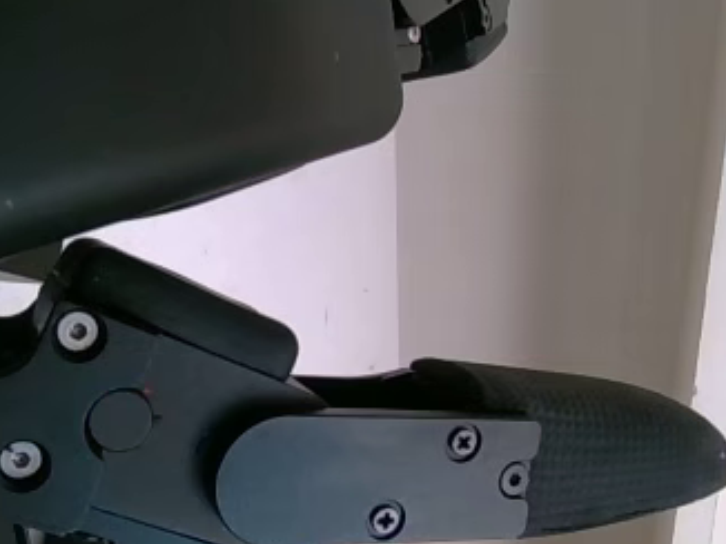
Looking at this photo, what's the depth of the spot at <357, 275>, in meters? 0.474m
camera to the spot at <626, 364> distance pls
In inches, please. 20.9in
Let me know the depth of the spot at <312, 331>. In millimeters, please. 420mm
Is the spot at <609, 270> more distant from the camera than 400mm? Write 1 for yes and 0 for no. 1
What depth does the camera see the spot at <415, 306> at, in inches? 21.5in
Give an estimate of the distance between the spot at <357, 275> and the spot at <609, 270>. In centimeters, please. 14.9cm
